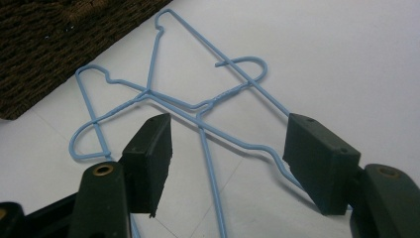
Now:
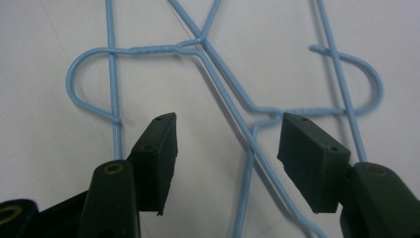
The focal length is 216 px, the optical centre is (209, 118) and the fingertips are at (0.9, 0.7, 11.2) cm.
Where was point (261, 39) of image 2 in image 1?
[184, 75]
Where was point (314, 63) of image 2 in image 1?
[222, 72]
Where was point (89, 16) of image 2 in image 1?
[76, 112]
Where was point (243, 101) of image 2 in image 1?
[186, 108]
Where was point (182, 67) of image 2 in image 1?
[143, 110]
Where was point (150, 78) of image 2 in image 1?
[123, 125]
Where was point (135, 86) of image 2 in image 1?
[115, 133]
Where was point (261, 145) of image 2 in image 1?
[206, 123]
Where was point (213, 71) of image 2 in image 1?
[162, 102]
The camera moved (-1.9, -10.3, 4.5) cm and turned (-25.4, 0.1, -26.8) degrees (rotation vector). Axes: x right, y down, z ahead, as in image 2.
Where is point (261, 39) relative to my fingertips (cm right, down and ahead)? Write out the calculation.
Match in image 1: (184, 75)
Lens distortion: small
Corrected for the turn = (184, 75) rotated by (25.4, -0.1, 26.8) degrees = (231, -48)
Shift in y = -48 − 39 = -87 px
Pixels from centre = -48 − 118 = -166 px
Depth = (focal length × move down − pixels from centre × move ahead) / shift = (216 × (-10.3) − (-166) × 4.5) / (-87) = (-2224.8 − (-747)) / (-87) = -1477.8 / (-87) = 17.0 cm
Right of the camera = (x − centre x) × depth / focal length = (261 − 209) × 17.0 / 216 = 4.1 cm
Down from the camera = (y − centre y) × depth / focal length = (39 − 118) × 17.0 / 216 = -6.2 cm
Offset = (right, down, depth) − fingertips = (4.1, -6.2, 17.0) − (0.9, 0.7, 11.2) = (3.2, -6.9, 5.8) cm
If I closed now, would that point be between the fingertips? no
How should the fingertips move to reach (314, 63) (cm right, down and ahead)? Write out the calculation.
Match in image 1: (222, 72)
Lens distortion: small
Corrected for the turn = (222, 72) rotated by (25.4, -0.1, 26.8) degrees = (273, -28)
Shift in y = -28 − 63 = -91 px
Pixels from centre = -28 − 118 = -146 px
Depth = (focal length × move down − pixels from centre × move ahead) / shift = (216 × (-10.3) − (-146) × 4.5) / (-91) = (-2224.8 − (-657)) / (-91) = -1567.8 / (-91) = 17.2 cm
Right of the camera = (x − centre x) × depth / focal length = (314 − 209) × 17.2 / 216 = 8.4 cm
Down from the camera = (y − centre y) × depth / focal length = (63 − 118) × 17.2 / 216 = -4.4 cm
Offset = (right, down, depth) − fingertips = (8.4, -4.4, 17.2) − (0.9, 0.7, 11.2) = (7.5, -5.1, 6.0) cm
If I closed now, would that point be between the fingertips? no
